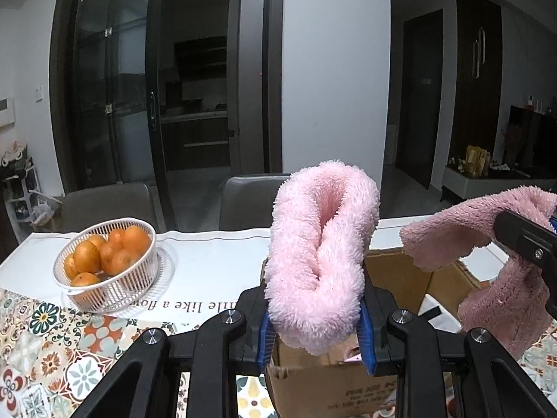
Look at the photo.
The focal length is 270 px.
Is the fruit basket at (111,294) nearer the camera than the box at (308,388), or is it the reverse? -> the box
Looking at the pink towel at (327,205), how wide is it? -> 35 mm
How far back from the lens is the pink towel at (327,205)? -> 117 mm
Distance between the pink towel at (327,205) and the fruit basket at (111,294) please -> 451 mm
